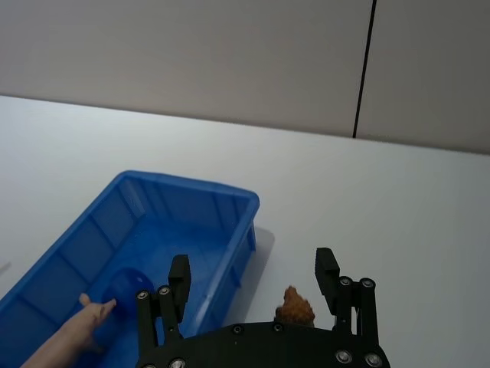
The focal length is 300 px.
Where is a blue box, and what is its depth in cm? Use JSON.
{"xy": [150, 218], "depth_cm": 39.3}
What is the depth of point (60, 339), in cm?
24.7
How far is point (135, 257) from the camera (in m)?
0.355
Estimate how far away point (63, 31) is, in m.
0.557
